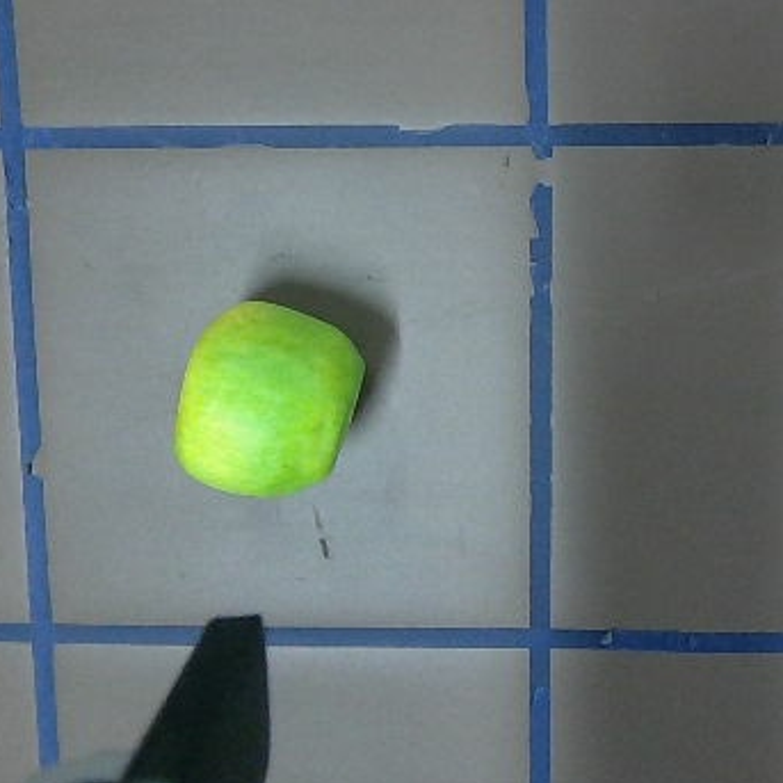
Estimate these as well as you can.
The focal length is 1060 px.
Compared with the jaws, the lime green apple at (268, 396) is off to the left.
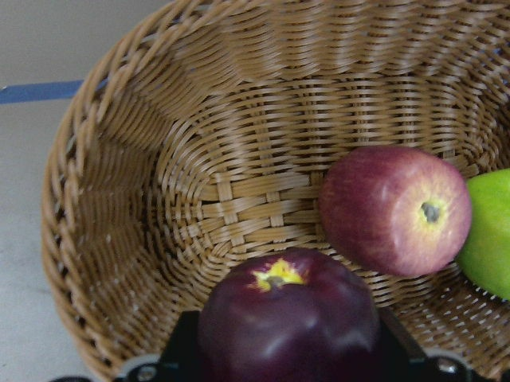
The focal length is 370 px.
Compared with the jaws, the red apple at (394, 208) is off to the right.
